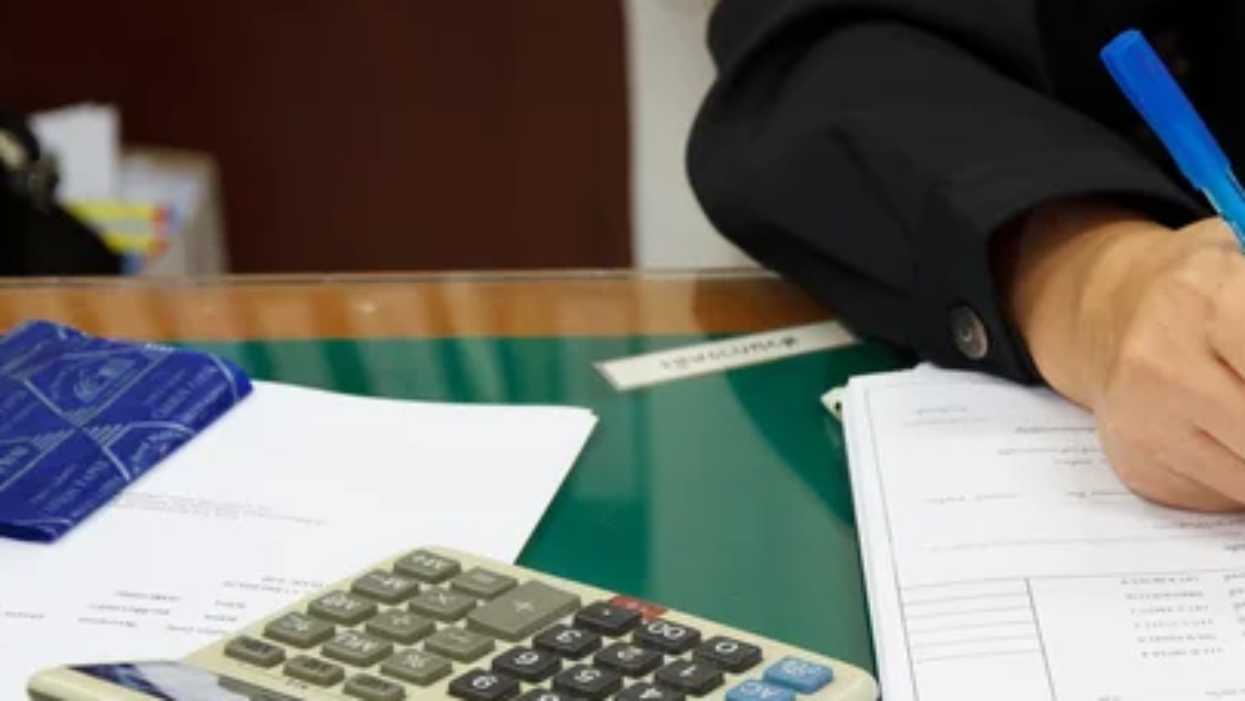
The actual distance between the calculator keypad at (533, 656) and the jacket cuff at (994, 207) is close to 0.230 m.
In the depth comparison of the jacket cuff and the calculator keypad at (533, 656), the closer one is the calculator keypad.
